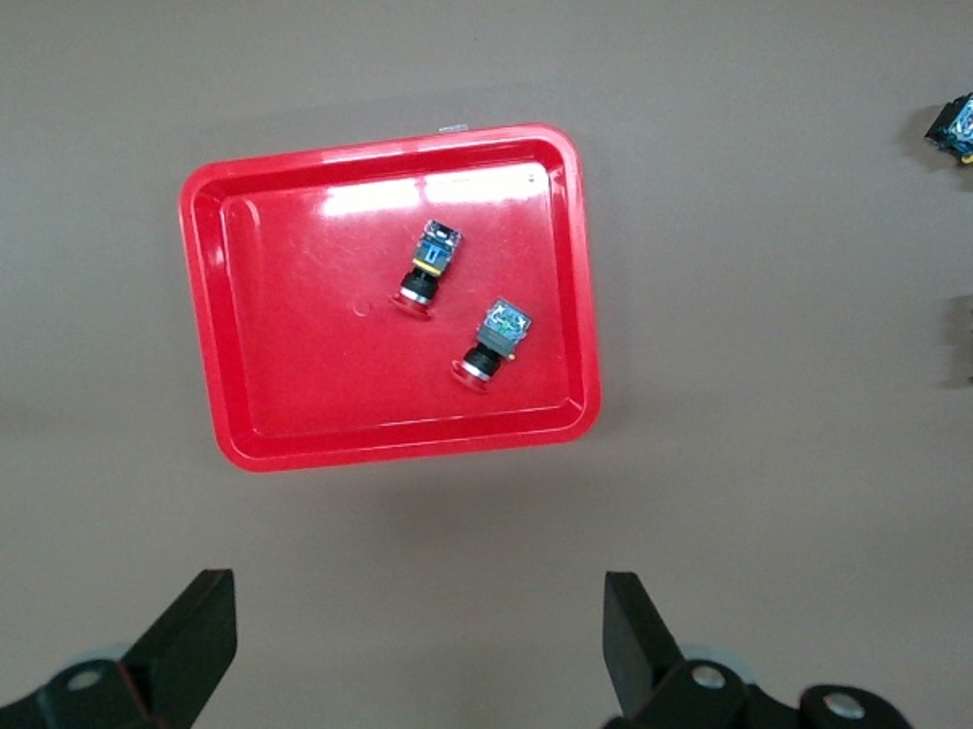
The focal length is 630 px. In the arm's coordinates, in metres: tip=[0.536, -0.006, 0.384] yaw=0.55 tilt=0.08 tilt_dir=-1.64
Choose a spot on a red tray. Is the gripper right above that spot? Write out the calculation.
Red tray: at (321, 378)
Where the gripper would land: (468, 359)
Offset right in the image ≈ -0.131 m
Offset up in the image ≈ -0.021 m
Image right, in the arm's axes = (cos(yaw), sin(yaw)) = (cos(0.55), sin(0.55)) = (0.853, 0.523)
Image up, in the arm's axes = (-sin(yaw), cos(yaw)) = (-0.523, 0.853)
Move = offset right × image right + offset up × image up = -0.131 × (0.853, 0.523) + (-0.021) × (-0.523, 0.853) = (-0.101, -0.086) m
Target = tip + move = (0.536, -0.006) + (-0.101, -0.086) = (0.435, -0.092) m
Distance to move = √((-0.101)² + (-0.086)²) = 0.133 m
Lined up (within 0.02 m)? 0.133 ≥ 0.02, so no
